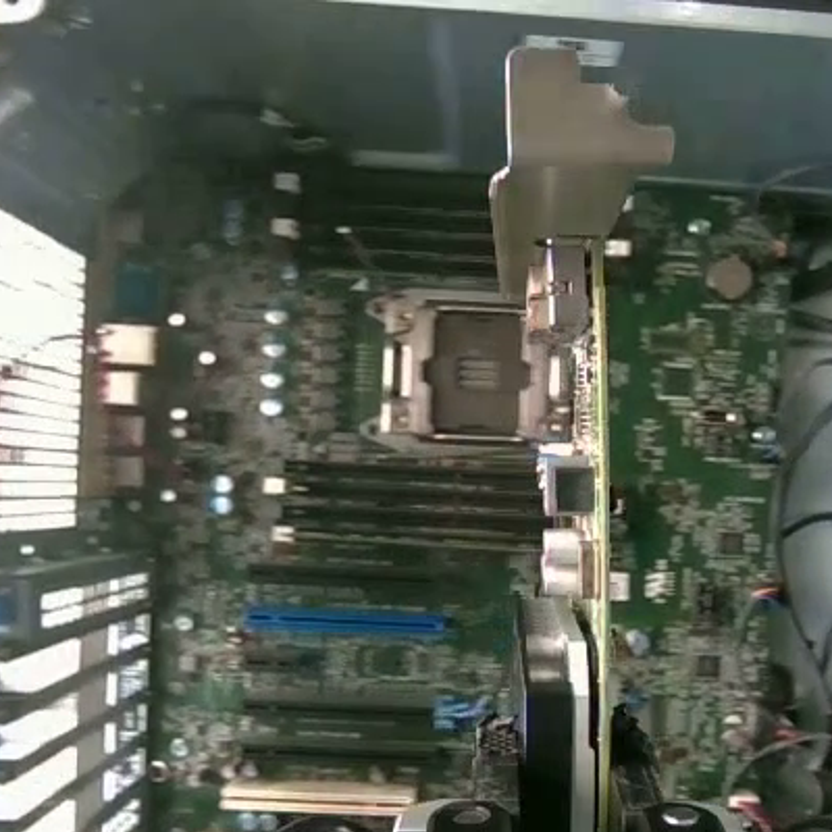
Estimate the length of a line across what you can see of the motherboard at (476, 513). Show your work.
Physical size: about 29.3 cm
Edge pixels: (125, 516), (764, 511)
Size in pixels = sqrt((764 - 125)^2 + (516 - 511)^2) = 639 px
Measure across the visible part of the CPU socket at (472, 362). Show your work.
Physical size: about 6.8 cm
Edge pixels: (472, 294), (472, 444)
Size in pixels = 444 - 294 = 150 px
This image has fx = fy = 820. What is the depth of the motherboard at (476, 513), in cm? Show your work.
Depth = focal length * physical size / size in pixels = 820 * 29.3 / 639 = 37.6 cm
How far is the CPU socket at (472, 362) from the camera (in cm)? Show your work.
Depth = focal length * physical size / size in pixels = 820 * 6.8 / 150 = 37.2 cm
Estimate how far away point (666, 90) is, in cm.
29.0
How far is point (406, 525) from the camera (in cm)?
37.6
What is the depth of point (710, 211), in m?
0.38
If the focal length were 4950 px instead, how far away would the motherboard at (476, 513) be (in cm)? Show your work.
Depth = focal length * physical size / size in pixels = 4950 * 29.3 / 639 = 227.0 cm
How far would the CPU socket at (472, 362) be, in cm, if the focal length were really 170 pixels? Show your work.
Depth = focal length * physical size / size in pixels = 170 * 6.8 / 150 = 7.7 cm
